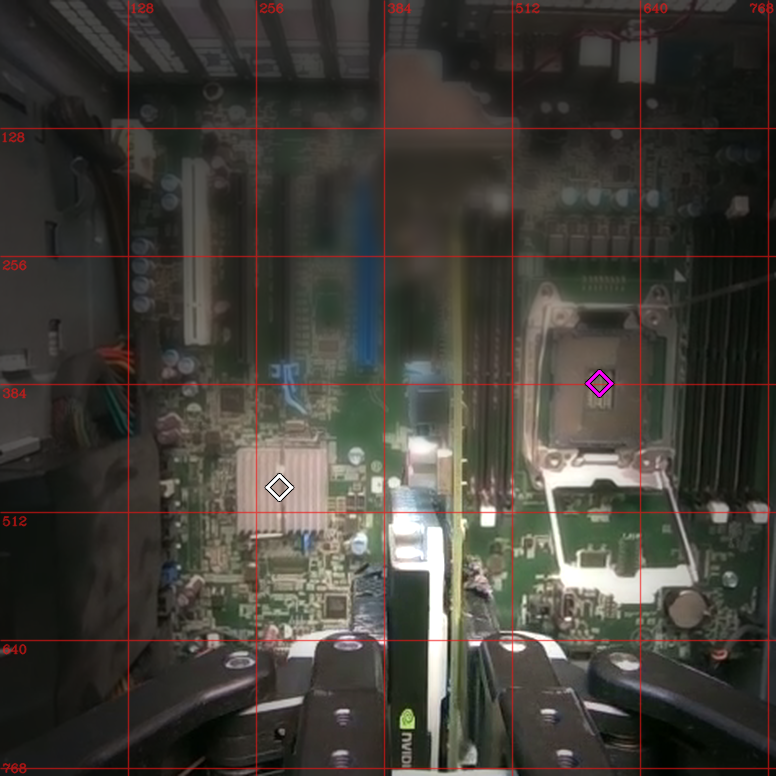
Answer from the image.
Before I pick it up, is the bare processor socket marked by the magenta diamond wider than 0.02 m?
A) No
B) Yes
B
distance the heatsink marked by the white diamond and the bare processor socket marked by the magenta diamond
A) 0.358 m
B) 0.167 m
B
